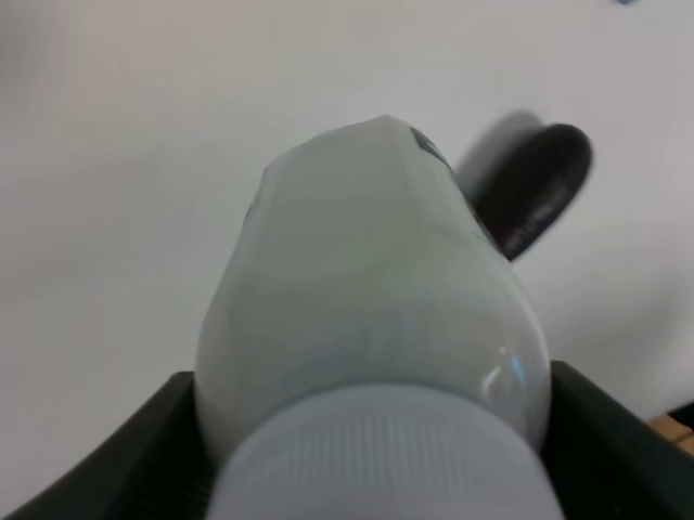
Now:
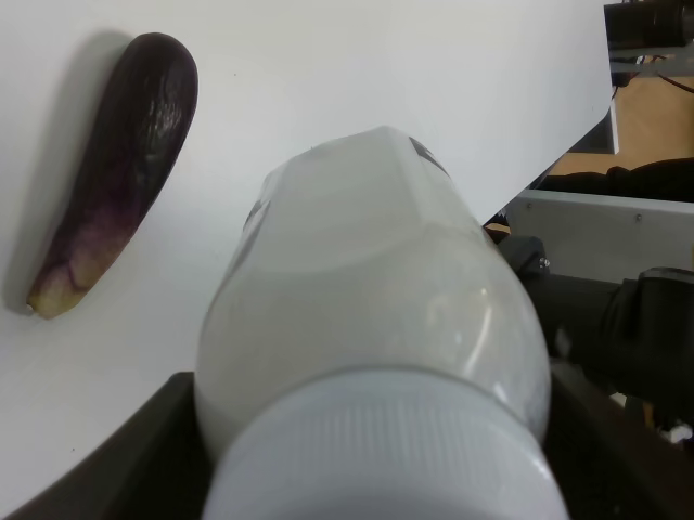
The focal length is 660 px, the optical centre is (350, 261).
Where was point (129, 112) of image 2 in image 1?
[535, 187]
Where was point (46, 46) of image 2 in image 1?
[479, 114]
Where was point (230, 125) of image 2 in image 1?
[584, 214]
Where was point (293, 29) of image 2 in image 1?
[666, 145]
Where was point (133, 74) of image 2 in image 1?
[548, 156]
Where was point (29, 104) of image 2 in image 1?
[450, 157]
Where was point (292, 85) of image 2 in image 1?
[647, 193]
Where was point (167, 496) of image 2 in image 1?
on the gripper
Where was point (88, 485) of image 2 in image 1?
on the gripper
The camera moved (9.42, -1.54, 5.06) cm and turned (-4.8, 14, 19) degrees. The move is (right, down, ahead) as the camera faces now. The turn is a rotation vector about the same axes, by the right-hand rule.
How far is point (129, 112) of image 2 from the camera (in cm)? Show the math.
In image 1: (535, 187)
Lens distortion: small
Without the rotation = (535, 187) rotated by (4.8, -14, -19) degrees = (331, 105)
Parallax in x = 331 - 129 = 202 px
Pixels from centre = 331 - 350 = -19 px
Depth = (focal length × move right - pixels from centre × move ahead) / parallax = (660 × 9.42 - (-19) × 5.06) / 202 = (6217.2 - (-96.14)) / 202 = 6313.34 / 202 = 31.3 cm
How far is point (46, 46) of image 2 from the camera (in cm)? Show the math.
In image 1: (479, 114)
Lens distortion: small
Without the rotation = (479, 114) rotated by (4.8, -14, -19) degrees = (255, 49)
Parallax in x = 255 - 46 = 209 px
Pixels from centre = 255 - 350 = -95 px
Depth = (focal length × move right - pixels from centre × move ahead) / parallax = (660 × 9.42 - (-95) × 5.06) / 209 = (6217.2 - (-480.7)) / 209 = 6697.9 / 209 = 32.0 cm
